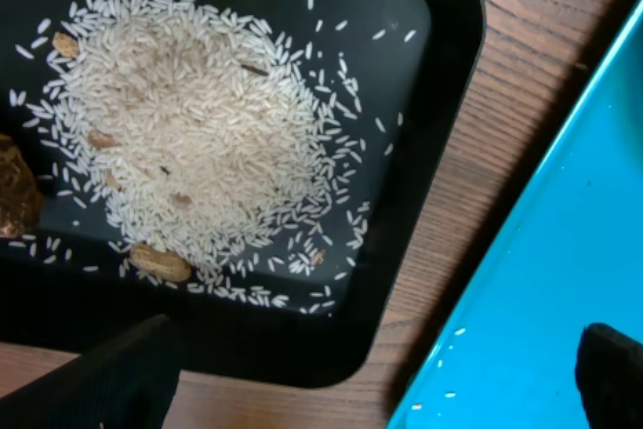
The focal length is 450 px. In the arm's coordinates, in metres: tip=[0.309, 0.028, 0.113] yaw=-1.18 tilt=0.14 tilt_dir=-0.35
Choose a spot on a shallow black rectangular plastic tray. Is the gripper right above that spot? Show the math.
Shallow black rectangular plastic tray: at (13, 300)
Going straight down, the gripper lands at: (354, 167)
Error right in the picture ≈ -0.153 m
Error up in the picture ≈ -0.055 m
Picture right, in the arm's axes = (cos(yaw), sin(yaw)) = (cos(-1.18), sin(-1.18)) = (0.381, -0.925)
Picture up, in the arm's axes = (-sin(yaw), cos(yaw)) = (0.925, 0.381)
Move = error right × picture right + error up × picture up = -0.153 × (0.381, -0.925) + (-0.055) × (0.925, 0.381) = (-0.109, 0.121) m
New position = tip + move = (0.309, 0.028) + (-0.109, 0.121) = (0.200, 0.149) m
Distance to move = √((-0.109)² + 0.121²) = 0.163 m
Lined up (within 0.02 m)? 0.163 ≥ 0.02, so no
